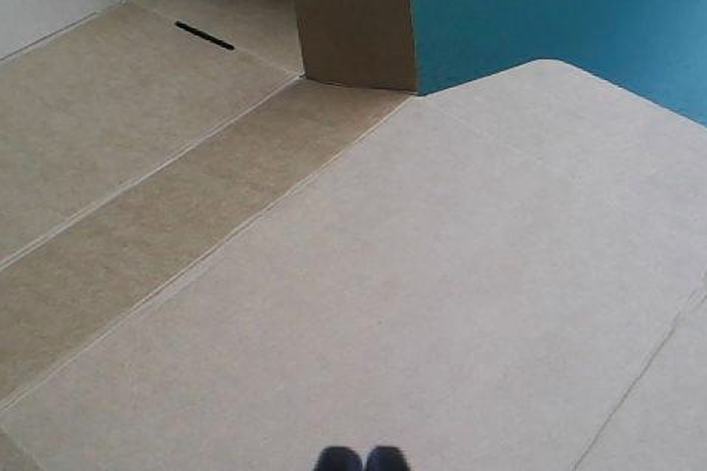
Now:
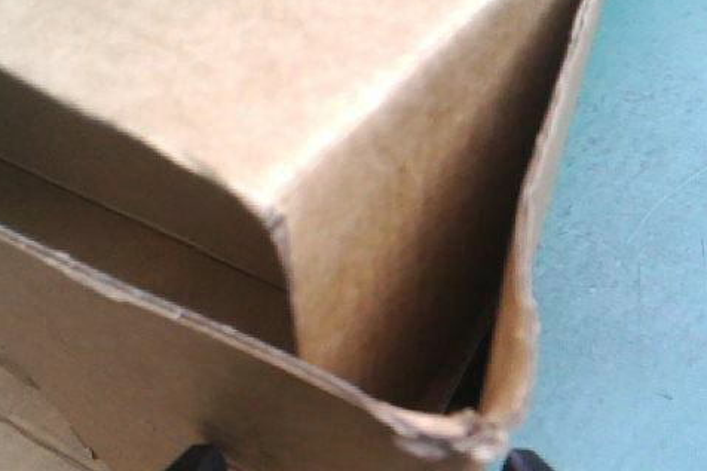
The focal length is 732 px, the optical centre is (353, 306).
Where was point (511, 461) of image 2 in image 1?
on the gripper
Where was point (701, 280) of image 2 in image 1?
[664, 204]
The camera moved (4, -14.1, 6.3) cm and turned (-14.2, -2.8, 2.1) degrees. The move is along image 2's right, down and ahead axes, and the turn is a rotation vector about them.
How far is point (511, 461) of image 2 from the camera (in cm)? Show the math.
Match in image 1: it moves with the camera, so can't triangulate
Estimated depth ≈ 11.3 cm
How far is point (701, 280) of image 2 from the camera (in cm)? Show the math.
Match in image 1: (664, 204)
Lens distortion: small
With the camera's turn undone = (664, 204) rotated by (14.2, 2.8, -2.1) degrees = (724, -10)
Shift in y = -10 − 280 = -290 px
Pixels from centre = -10 − 306 = -316 px
Depth = (focal length × move down − pixels from centre × move ahead) / shift = (732 × (-14.1) − (-316) × 6.3) / (-290) = (-10321.2 − (-1990.8)) / (-290) = -8330.4 / (-290) = 28.7 cm
